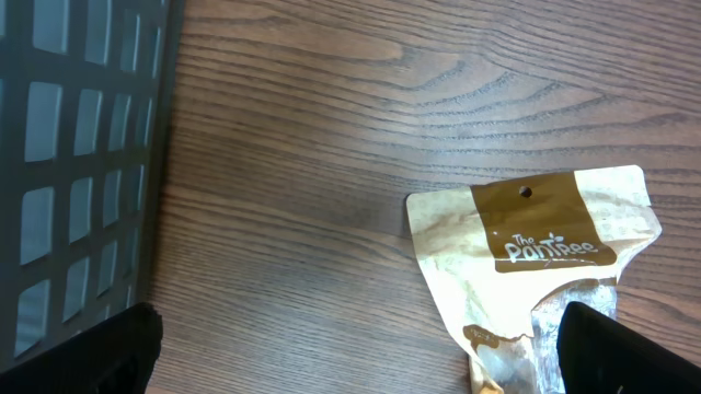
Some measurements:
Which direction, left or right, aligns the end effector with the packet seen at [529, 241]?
right
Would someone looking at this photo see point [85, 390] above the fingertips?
no
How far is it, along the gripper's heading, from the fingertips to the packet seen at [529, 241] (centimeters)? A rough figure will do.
about 11 cm
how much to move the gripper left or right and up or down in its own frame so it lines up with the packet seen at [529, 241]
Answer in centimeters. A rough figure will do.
right: 11 cm, down: 5 cm
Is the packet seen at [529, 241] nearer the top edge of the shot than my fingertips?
yes
